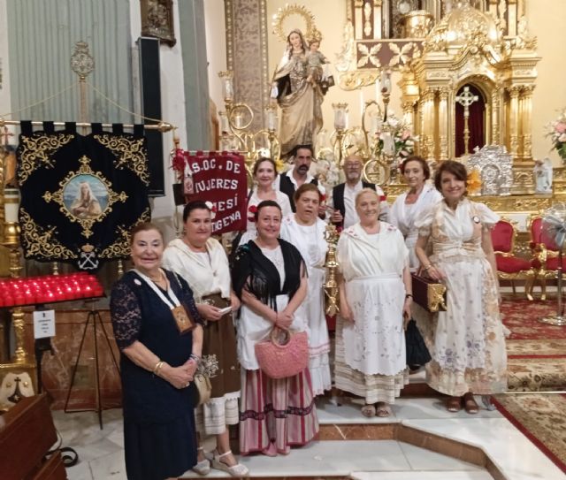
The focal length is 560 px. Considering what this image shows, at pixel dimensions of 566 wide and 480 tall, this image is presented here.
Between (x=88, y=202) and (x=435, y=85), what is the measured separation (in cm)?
728

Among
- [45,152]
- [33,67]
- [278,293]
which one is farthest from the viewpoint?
[33,67]

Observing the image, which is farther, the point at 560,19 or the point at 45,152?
the point at 560,19

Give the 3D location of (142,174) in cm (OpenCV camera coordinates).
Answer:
(-114, -53, 456)

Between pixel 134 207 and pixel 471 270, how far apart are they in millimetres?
2651

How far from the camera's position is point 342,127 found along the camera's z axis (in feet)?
19.3

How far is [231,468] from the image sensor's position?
11.0 ft

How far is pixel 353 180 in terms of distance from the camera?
4.87 m

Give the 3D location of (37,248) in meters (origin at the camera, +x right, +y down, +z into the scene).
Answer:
(-1.88, 0.07, 4.29)

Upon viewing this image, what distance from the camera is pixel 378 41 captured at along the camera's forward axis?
11.1 metres

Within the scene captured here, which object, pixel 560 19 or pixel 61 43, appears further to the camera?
pixel 560 19

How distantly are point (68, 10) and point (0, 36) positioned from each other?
647mm

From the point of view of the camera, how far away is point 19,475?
8.50 feet

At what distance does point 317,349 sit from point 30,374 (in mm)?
1921

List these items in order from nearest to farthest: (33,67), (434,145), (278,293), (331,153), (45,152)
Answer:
(278,293) < (45,152) < (33,67) < (331,153) < (434,145)

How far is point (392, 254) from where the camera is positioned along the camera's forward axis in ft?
12.4

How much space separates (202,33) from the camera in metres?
7.11

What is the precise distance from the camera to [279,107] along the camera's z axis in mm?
8812

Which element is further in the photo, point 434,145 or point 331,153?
point 434,145

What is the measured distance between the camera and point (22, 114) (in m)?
5.06

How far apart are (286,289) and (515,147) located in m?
7.93

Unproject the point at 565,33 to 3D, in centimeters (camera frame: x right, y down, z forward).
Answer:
(577, -423, 1141)

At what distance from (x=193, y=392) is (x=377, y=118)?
5.13 metres
